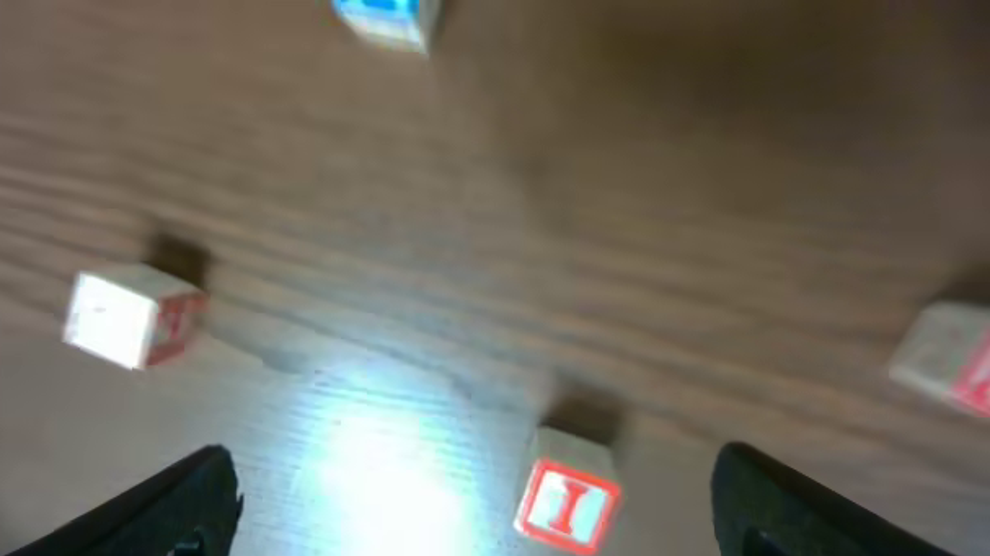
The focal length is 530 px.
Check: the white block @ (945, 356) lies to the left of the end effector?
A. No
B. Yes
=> A
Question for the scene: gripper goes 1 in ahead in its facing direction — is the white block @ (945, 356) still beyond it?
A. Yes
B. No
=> A
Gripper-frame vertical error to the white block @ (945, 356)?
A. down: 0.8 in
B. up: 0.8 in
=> A
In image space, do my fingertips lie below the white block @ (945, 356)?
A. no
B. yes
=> B
